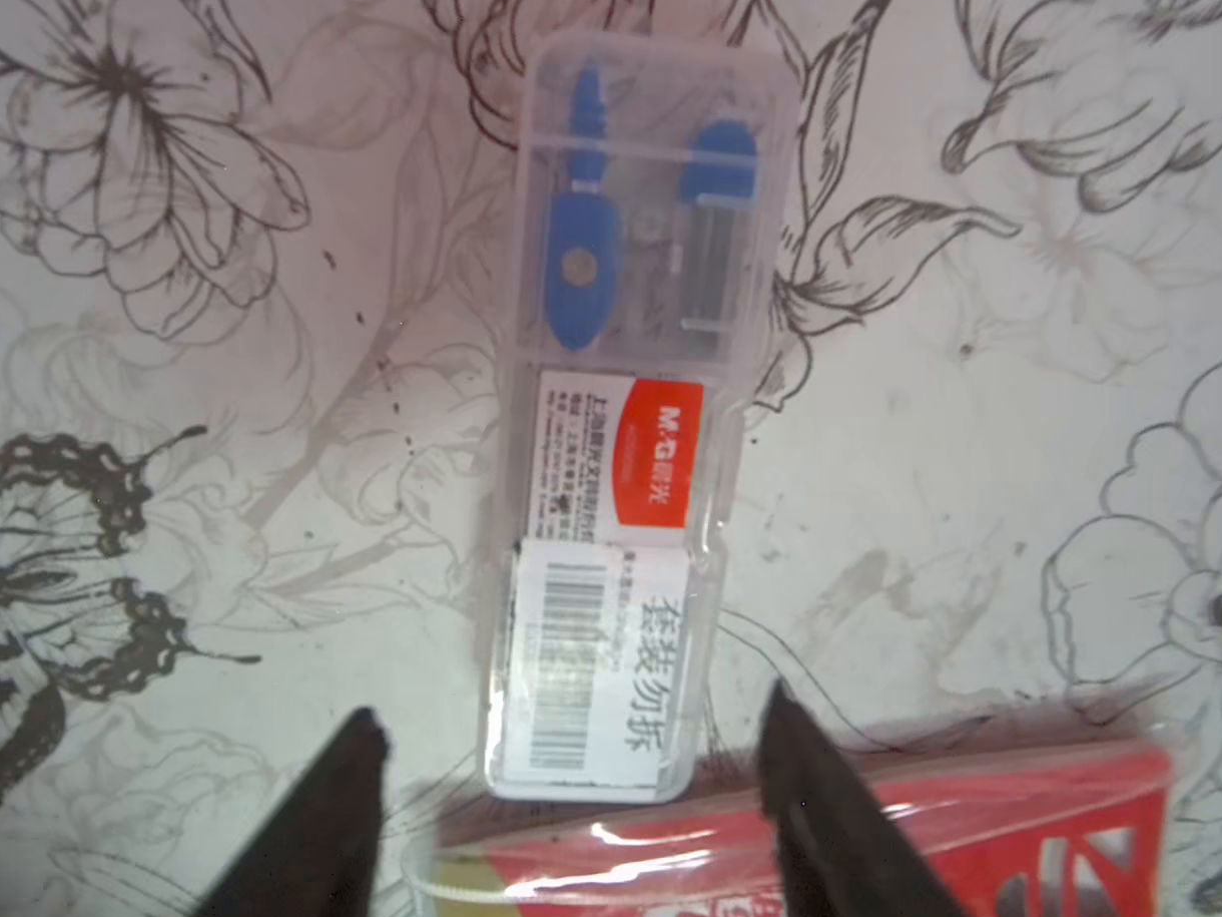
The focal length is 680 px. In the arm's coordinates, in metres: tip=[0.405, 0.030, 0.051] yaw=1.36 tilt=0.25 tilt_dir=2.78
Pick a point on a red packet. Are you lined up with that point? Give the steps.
Red packet: at (641, 892)
Where the gripper would land: (560, 627)
Offset right in the image ≈ 0.018 m
Offset up in the image ≈ -0.068 m
Image right, in the arm's axes = (cos(yaw), sin(yaw)) = (cos(1.36), sin(1.36)) = (0.209, 0.978)
Image up, in the arm's axes = (-sin(yaw), cos(yaw)) = (-0.978, 0.209)
Move = offset right × image right + offset up × image up = 0.018 × (0.209, 0.978) + (-0.068) × (-0.978, 0.209) = (0.070, 0.003) m
Goal = tip + move = (0.405, 0.030) + (0.070, 0.003) = (0.475, 0.033) m
Length of the move = √(0.070² + 0.003²) = 0.070 m
Lined up (within 0.02 m)? 0.070 ≥ 0.02, so no
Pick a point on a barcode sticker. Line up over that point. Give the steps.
Barcode sticker: at (595, 595)
Where the gripper would land: (560, 627)
Offset right in the image ≈ 0.006 m
Offset up in the image ≈ 0.006 m
Image right, in the arm's axes = (cos(yaw), sin(yaw)) = (cos(1.36), sin(1.36)) = (0.209, 0.978)
Image up, in the arm's axes = (-sin(yaw), cos(yaw)) = (-0.978, 0.209)
Move = offset right × image right + offset up × image up = 0.006 × (0.209, 0.978) + 0.006 × (-0.978, 0.209) = (-0.005, 0.007) m
Goal = tip + move = (0.405, 0.030) + (-0.005, 0.007) = (0.400, 0.037) m
Length of the move = √((-0.005)² + 0.007²) = 0.009 m
Lined up to begin with (within 0.02 m)? 0.009 < 0.02, so yes
